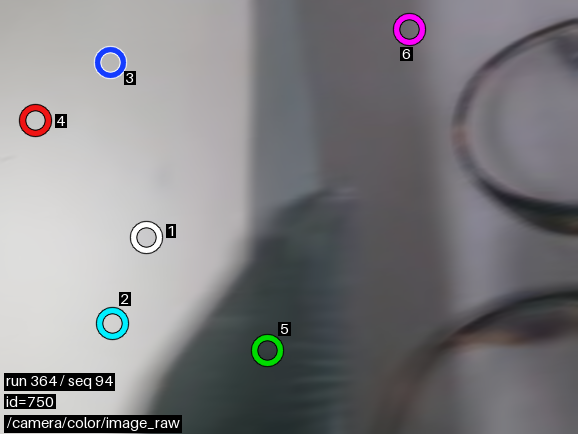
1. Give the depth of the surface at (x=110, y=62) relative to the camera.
around 6.7 inches
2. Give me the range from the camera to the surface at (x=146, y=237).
around 6.1 inches
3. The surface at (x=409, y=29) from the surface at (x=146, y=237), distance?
around 2.7 inches
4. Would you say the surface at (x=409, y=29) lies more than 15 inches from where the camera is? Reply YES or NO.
NO
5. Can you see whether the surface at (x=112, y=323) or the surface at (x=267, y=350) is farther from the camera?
the surface at (x=112, y=323)
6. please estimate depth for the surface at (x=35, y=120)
around 6.6 inches
